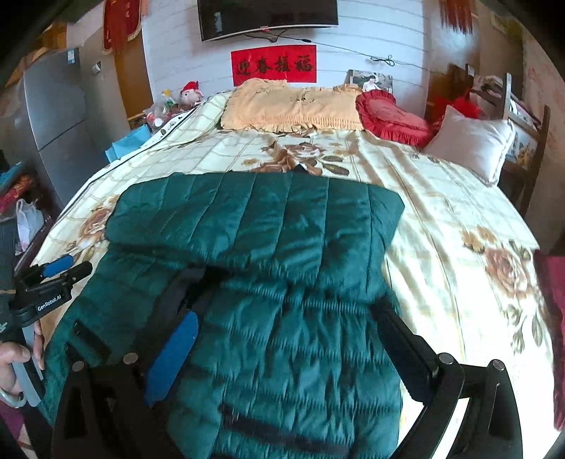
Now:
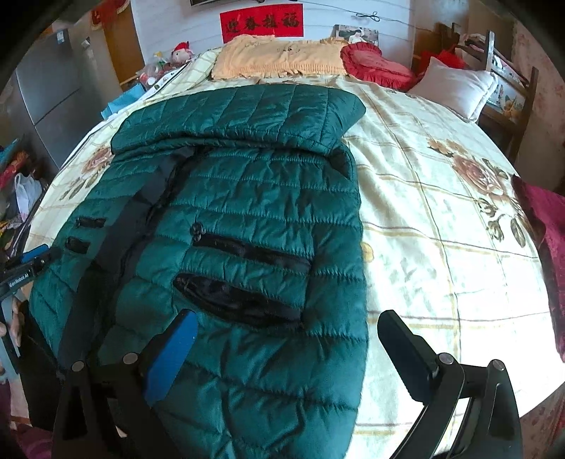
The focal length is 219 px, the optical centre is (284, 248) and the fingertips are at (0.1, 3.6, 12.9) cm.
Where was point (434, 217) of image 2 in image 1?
[467, 352]
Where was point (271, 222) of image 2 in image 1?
[312, 411]
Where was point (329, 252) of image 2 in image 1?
[369, 442]
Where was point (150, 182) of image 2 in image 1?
[156, 320]
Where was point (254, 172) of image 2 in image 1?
[287, 334]
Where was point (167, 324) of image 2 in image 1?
out of view
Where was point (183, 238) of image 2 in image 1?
[212, 417]
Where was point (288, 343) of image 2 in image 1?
out of view
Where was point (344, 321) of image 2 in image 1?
out of view
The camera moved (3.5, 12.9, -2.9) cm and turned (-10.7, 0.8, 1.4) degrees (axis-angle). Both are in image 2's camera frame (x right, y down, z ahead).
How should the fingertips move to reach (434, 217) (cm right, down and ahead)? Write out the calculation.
In image 1: (467, 352)
Lens distortion: too large to triangulate
Depth by eye ≈ 22.4 cm
Right of the camera ≈ 18.8 cm
Down from the camera ≈ -3.9 cm
Offset = (right, down, depth) - fingertips = (18.8, -3.9, 22.4) - (0.1, 3.6, 12.9) = (18.7, -7.5, 9.5) cm
If I closed now, would that point be between the fingertips? no
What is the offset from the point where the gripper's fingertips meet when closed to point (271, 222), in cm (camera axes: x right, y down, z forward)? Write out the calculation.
In image 1: (312, 411)
Lens distortion: too large to triangulate
Depth by eye ≈ 19.5 cm
Right of the camera = (x - centre x) × depth / focal length = (271 - 284) × 19.5 / 219 = -1.2 cm
Down from the camera = (y - centre y) × depth / focal length = (222 - 248) × 19.5 / 219 = -2.3 cm
Offset = (right, down, depth) - fingertips = (-1.2, -2.3, 19.5) - (0.1, 3.6, 12.9) = (-1.3, -5.9, 6.6) cm
If I closed now, would that point be between the fingertips? no
